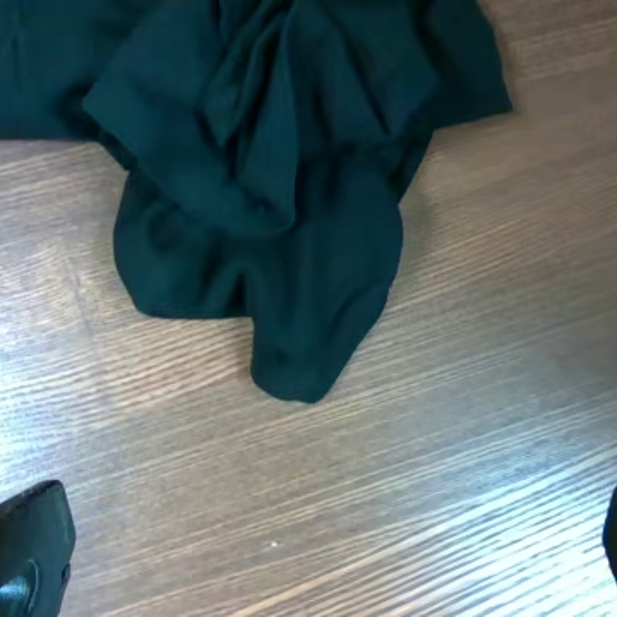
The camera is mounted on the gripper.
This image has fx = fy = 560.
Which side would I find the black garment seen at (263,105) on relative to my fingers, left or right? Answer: left
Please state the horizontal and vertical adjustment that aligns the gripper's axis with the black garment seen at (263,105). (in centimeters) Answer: 4.1 cm to the left and 5.0 cm up
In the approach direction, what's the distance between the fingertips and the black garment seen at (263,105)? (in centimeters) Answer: 19.5 cm
